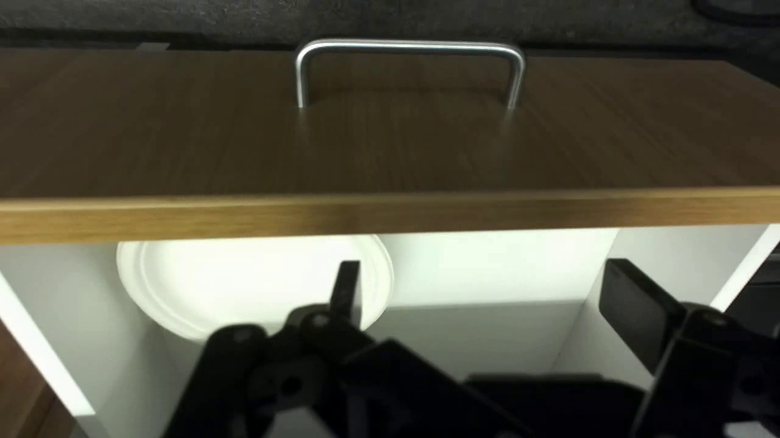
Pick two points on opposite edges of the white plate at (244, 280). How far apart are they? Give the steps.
True span ≈ 18.0 cm
Edges: (128, 292), (391, 284)
Span in the image = √((391 − 128)² + (292 − 284)²) = 263 px
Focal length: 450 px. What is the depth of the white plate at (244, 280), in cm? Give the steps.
Depth = focal length × true span / span in the image = 450 × 18.0 / 263 = 30.8 cm
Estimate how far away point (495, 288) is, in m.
0.387
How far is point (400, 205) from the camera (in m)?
0.161
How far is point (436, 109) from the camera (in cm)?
21.4
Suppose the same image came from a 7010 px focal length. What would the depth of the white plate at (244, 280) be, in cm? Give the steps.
Depth = focal length × true span / span in the image = 7010 × 18.0 / 263 = 479.8 cm
